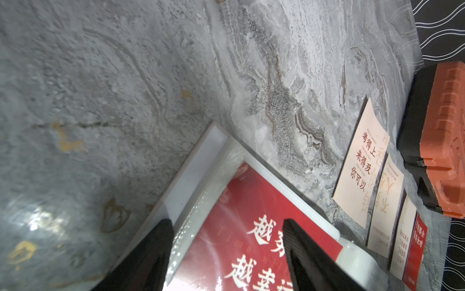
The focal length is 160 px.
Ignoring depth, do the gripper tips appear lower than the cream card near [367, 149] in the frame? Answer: Yes.
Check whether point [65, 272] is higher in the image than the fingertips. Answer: No.
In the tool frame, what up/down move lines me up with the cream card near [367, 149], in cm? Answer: Move the gripper 3.1 centimetres down.
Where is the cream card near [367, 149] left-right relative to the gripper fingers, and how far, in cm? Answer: About 19.9 centimetres right, I think.
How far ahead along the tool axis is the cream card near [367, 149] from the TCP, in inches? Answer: About 5.5 inches.
